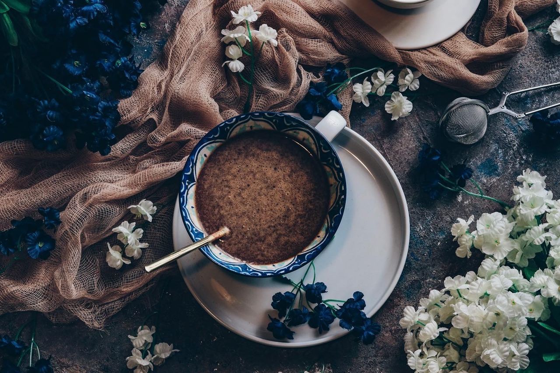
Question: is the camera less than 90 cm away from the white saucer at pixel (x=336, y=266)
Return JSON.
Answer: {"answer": true}

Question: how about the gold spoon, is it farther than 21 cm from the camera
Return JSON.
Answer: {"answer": true}

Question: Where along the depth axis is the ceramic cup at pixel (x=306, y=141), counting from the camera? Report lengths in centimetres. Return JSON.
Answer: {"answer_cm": 48.9}

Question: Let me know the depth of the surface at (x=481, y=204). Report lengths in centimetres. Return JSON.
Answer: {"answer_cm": 53.2}

